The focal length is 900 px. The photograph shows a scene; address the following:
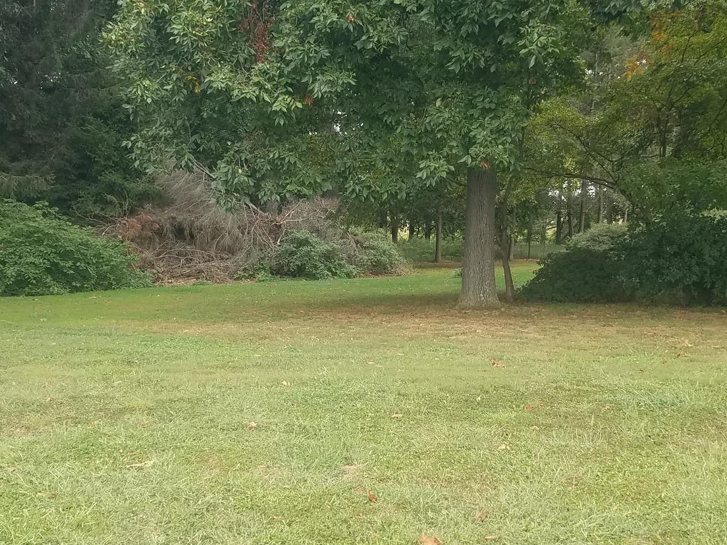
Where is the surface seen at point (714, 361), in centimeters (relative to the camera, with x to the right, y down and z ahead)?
(360, 91, 911)

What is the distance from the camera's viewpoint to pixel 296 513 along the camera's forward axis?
439cm

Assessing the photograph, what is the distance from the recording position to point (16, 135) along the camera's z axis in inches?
1031

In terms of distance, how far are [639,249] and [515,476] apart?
11.4 m

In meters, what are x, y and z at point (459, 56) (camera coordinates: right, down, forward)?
(1.34, -2.98, 12.31)

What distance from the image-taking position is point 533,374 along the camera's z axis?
836 centimetres

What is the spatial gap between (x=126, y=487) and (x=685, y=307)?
40.0 ft

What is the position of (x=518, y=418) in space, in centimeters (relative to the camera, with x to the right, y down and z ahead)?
(111, 104, 643)

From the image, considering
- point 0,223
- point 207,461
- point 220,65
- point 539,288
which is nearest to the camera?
point 207,461

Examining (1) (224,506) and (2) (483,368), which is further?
(2) (483,368)

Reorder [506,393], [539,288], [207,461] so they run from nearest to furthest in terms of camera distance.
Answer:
[207,461] < [506,393] < [539,288]

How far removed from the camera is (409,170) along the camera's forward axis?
13.5m

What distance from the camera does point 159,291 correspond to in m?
22.2

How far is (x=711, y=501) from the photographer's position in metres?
4.43

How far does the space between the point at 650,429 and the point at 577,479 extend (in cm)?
140

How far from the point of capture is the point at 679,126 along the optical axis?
54.6 feet

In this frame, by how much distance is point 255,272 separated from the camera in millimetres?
26357

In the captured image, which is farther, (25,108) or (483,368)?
(25,108)

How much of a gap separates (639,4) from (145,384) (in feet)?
27.2

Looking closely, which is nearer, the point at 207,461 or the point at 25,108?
the point at 207,461

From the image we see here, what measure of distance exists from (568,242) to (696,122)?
11.9 ft

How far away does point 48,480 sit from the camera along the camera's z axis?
501 cm

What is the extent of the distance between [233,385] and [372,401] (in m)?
1.43
